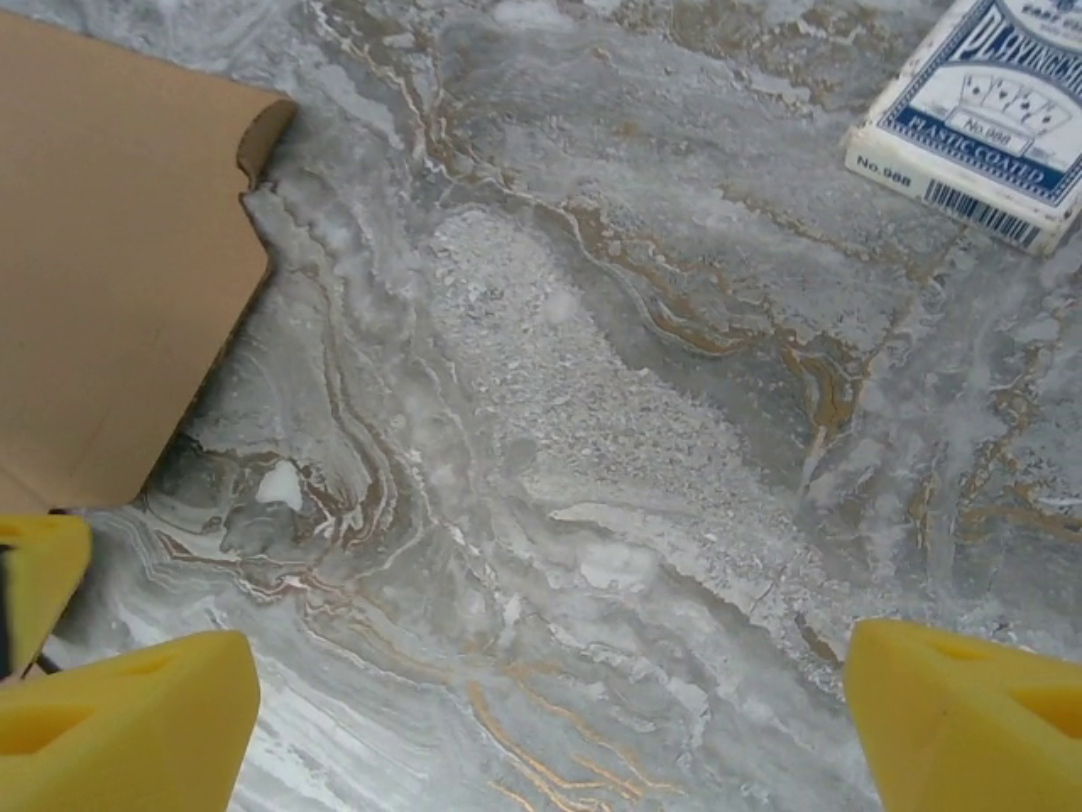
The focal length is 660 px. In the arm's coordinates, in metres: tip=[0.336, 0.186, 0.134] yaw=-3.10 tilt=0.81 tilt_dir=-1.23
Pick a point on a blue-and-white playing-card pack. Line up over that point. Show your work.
Blue-and-white playing-card pack: at (981, 110)
Spot straight below the gripper: (665, 639)
Error right in the picture ≈ 0.109 m
Error up in the picture ≈ 0.147 m
Picture right, in the arm's axes = (cos(yaw), sin(yaw)) = (cos(-3.10), sin(-3.10)) = (-0.999, -0.042)
Picture up, in the arm's axes = (-sin(yaw), cos(yaw)) = (0.042, -0.999)
Move = error right × picture right + error up × picture up = 0.109 × (-0.999, -0.042) + 0.147 × (0.042, -0.999) = (-0.103, -0.151) m
Goal = tip + move = (0.336, 0.186) + (-0.103, -0.151) = (0.233, 0.035) m
Distance to move = √((-0.103)² + (-0.151)²) = 0.183 m
Lined up before the move (within 0.02 m)? 0.183 ≥ 0.02, so no
